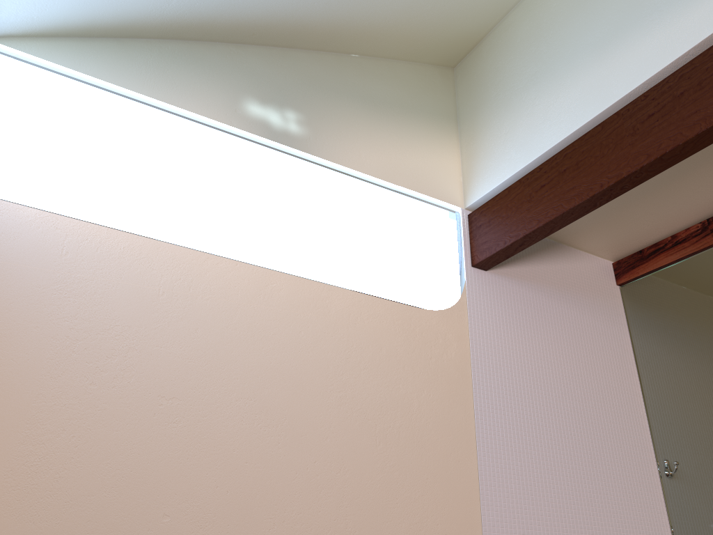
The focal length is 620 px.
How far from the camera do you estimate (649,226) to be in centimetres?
307

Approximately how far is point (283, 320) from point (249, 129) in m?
0.85

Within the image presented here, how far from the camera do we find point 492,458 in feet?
7.93

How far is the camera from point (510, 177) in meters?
2.74

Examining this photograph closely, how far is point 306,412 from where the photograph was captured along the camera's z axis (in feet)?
6.88

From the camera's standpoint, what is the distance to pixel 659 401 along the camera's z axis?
116 inches

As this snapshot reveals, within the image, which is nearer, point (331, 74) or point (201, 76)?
point (201, 76)

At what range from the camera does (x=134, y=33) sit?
2417 mm

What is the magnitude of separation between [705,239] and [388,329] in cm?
167

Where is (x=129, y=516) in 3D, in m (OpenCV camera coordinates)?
(-0.63, 0.62, 1.71)

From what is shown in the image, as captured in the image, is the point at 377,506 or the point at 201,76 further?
the point at 201,76

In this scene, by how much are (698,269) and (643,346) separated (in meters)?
0.45

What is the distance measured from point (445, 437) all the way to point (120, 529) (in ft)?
3.91

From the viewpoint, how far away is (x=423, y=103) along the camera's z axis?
3.20 m

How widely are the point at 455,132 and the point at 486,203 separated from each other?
570 millimetres

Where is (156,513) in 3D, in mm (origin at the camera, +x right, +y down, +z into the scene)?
(-566, 624, 1744)

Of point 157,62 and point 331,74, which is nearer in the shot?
point 157,62

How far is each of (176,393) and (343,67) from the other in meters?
1.86

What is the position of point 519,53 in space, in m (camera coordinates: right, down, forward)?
(0.78, -1.14, 2.96)

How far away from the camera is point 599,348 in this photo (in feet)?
9.93

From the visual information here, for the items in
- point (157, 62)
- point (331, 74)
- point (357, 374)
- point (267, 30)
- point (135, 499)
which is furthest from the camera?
point (331, 74)

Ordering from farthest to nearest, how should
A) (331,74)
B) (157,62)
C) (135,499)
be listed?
(331,74), (157,62), (135,499)

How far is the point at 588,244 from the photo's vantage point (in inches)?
128
